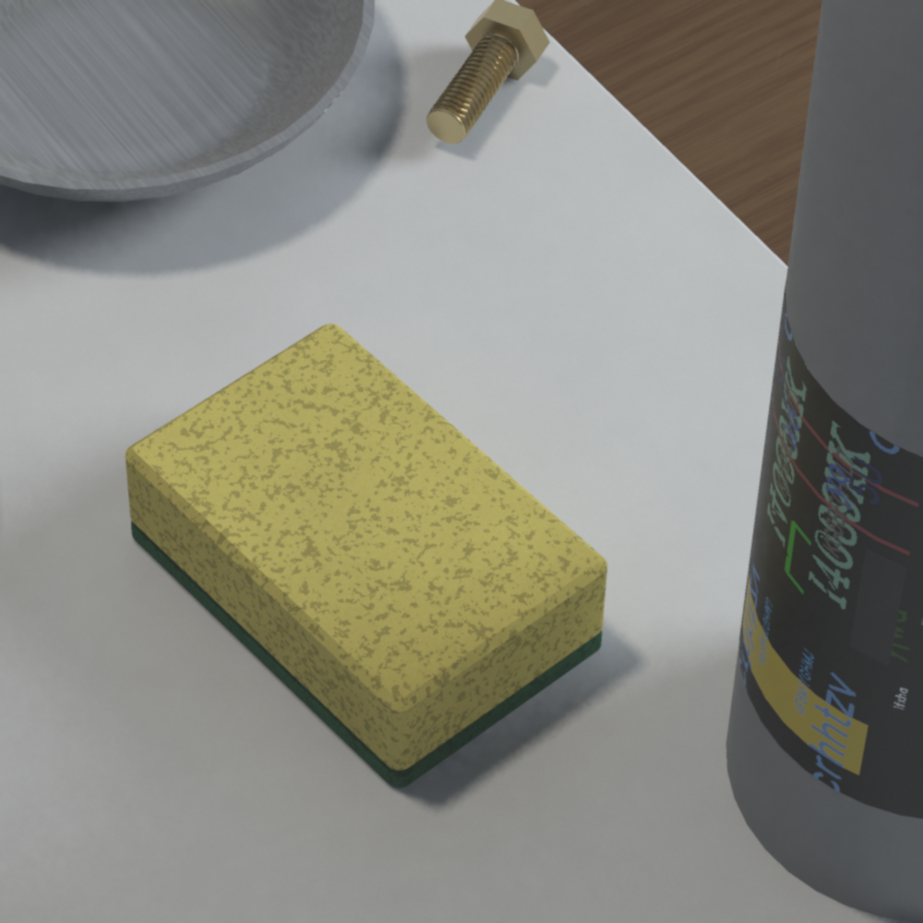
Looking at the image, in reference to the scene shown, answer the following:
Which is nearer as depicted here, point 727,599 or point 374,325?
point 727,599

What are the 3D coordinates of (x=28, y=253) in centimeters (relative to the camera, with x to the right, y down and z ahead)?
(-11.2, -5.4, 92.0)

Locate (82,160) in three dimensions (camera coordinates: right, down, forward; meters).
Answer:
(-0.099, -0.079, 0.937)

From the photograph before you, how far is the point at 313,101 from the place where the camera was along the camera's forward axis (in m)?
0.93

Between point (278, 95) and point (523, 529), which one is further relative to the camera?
point (278, 95)

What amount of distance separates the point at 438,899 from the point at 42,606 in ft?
0.41

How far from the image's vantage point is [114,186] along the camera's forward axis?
35.23 inches

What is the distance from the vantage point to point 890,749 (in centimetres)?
74.9

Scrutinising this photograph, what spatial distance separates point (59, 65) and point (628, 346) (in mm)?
178

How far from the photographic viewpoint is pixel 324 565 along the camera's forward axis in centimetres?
81.5

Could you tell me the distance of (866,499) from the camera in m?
0.70

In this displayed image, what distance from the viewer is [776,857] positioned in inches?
31.63

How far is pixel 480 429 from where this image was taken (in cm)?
88.5

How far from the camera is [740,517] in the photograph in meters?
0.87

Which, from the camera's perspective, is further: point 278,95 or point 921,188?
point 278,95

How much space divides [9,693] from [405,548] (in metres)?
0.10

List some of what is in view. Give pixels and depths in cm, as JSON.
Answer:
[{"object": "bolt", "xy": [487, 66], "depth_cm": 94.8}]
